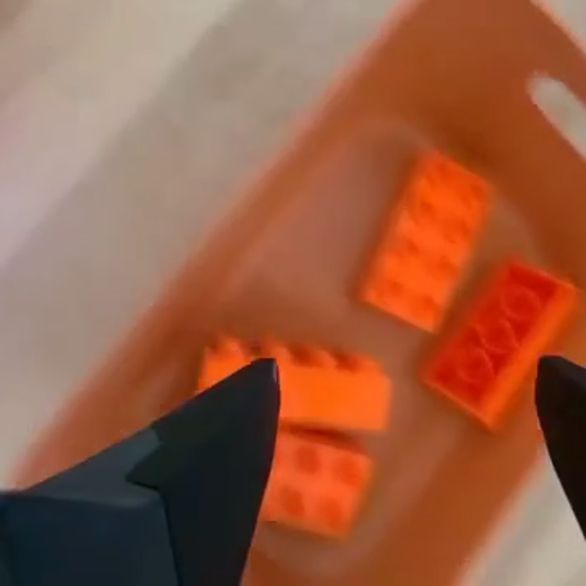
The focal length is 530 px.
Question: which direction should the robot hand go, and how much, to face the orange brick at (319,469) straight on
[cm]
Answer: 2.4cm to the left and 6.4cm down in the gripper's own frame.

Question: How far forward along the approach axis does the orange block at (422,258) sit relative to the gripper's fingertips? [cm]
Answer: Around 8.8cm forward.

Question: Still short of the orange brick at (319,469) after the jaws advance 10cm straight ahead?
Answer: no

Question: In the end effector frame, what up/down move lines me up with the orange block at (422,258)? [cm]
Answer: Just 0.4cm up.

